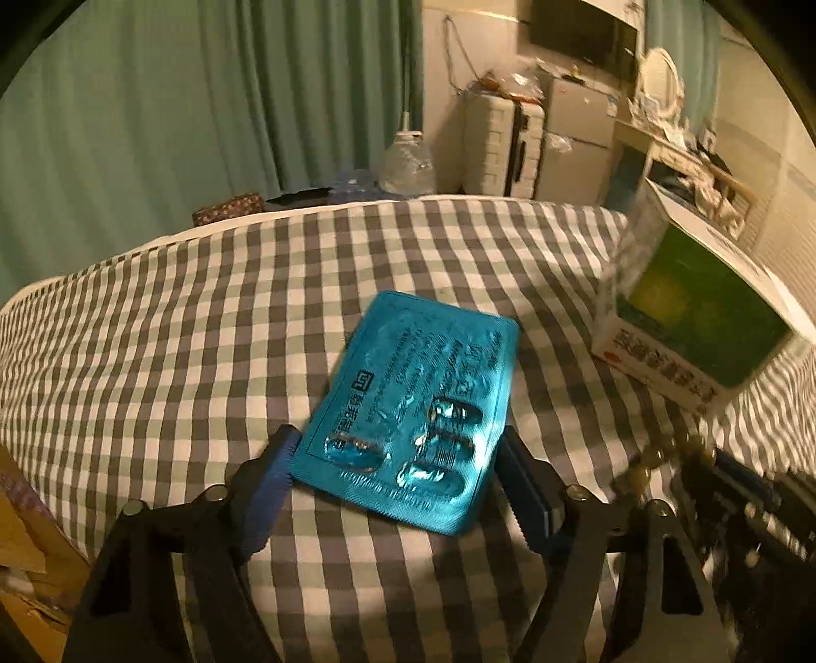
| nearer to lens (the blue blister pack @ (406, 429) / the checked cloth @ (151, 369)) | The blue blister pack |
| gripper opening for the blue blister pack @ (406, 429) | 2.5 inches |
